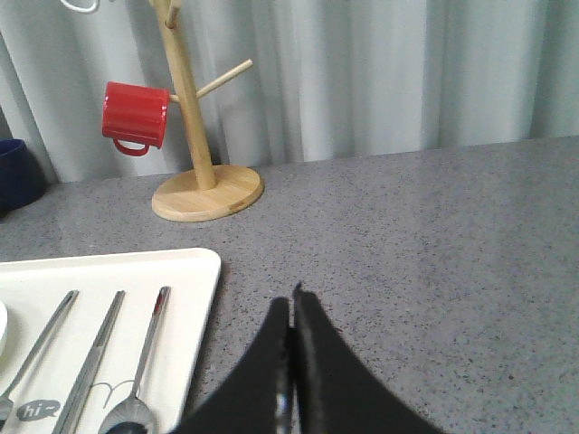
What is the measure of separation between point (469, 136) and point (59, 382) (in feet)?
1.950

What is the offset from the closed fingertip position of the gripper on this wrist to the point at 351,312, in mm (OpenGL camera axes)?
(53, -59, -266)

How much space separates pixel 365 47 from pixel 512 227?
11.85 inches

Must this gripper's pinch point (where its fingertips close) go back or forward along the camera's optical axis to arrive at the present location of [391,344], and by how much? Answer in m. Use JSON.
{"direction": "forward", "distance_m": 0.232}

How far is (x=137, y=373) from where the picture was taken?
33.7cm

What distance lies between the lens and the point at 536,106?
643mm

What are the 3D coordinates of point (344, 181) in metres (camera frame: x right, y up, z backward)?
(0.078, 0.034, -0.604)

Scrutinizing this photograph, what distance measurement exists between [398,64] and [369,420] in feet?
1.978

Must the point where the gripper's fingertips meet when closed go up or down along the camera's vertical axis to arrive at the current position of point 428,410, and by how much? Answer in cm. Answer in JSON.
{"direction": "down", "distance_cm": 10.2}

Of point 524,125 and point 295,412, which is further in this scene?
point 524,125

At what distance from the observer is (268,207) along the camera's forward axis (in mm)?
562

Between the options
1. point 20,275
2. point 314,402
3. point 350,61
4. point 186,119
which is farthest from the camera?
point 350,61

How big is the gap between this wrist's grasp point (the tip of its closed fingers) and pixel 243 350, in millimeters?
259

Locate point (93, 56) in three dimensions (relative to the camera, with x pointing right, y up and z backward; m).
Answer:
(-0.266, 0.207, -0.620)

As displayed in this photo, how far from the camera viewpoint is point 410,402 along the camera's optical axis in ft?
0.989

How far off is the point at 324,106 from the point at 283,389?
58.5 centimetres

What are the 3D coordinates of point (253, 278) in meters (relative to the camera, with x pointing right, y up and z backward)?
(-0.032, -0.071, -0.437)

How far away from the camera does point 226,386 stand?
7.4cm

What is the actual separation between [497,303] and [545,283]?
53mm

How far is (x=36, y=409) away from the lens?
331 mm

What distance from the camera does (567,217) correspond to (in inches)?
18.66

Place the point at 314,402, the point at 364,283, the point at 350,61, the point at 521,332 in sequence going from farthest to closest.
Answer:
the point at 350,61
the point at 364,283
the point at 521,332
the point at 314,402

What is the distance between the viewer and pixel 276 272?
1.449ft

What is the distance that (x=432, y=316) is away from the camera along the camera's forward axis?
0.369 metres

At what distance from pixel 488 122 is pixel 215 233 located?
0.423m

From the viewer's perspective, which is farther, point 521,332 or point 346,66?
point 346,66
